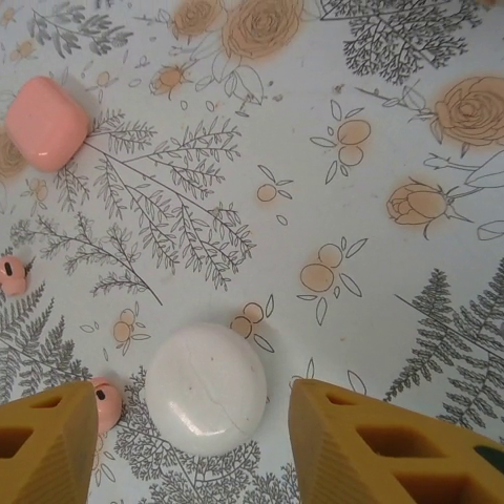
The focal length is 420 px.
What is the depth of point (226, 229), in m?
0.19
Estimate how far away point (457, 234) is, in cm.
14.3
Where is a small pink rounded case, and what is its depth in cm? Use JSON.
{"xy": [46, 123], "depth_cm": 23.0}
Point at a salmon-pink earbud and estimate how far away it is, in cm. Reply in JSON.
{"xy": [8, 270], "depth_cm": 23.0}
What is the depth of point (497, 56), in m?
0.15
